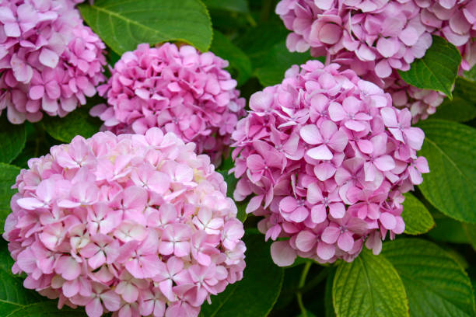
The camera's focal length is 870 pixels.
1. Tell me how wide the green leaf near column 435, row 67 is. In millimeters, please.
47
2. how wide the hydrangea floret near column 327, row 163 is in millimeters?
147
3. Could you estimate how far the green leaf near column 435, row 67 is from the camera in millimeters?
718
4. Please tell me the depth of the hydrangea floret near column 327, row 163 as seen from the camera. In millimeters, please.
625
